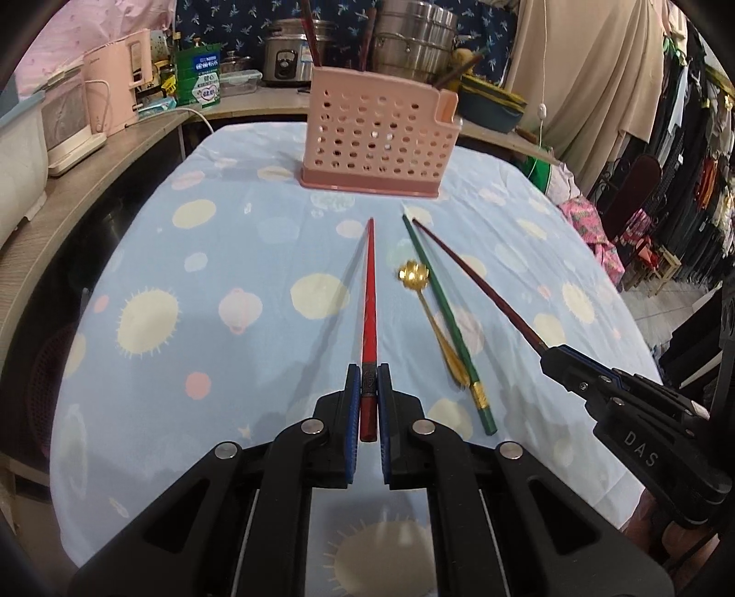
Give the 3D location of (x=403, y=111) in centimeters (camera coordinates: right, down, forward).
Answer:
(3.8, -20.2, 25.7)

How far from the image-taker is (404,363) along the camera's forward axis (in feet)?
0.64

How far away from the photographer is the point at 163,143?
1.394 ft

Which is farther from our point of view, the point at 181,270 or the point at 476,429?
the point at 181,270

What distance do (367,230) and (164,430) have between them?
24.9 centimetres

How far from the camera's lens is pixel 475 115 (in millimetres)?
695

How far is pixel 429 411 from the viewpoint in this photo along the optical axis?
0.17 metres

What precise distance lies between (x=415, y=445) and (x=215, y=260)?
22.4 centimetres

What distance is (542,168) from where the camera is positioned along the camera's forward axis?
0.81m

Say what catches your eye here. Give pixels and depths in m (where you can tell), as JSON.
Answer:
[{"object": "tablecloth", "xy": [229, 238], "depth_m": 0.240}, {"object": "red chopstick", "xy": [369, 294]}, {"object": "rice cooker", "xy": [287, 57]}]

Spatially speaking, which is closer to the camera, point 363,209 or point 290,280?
point 290,280

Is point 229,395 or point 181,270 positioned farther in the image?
point 181,270

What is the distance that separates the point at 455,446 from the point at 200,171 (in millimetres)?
406

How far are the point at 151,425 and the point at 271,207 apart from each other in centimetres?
23.7

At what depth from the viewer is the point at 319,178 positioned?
31.0cm

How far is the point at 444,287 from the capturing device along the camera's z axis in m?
0.25

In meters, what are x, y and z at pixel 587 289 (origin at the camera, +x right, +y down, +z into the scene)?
(0.300, -0.012, 0.301)

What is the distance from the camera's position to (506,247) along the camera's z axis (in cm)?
31.2
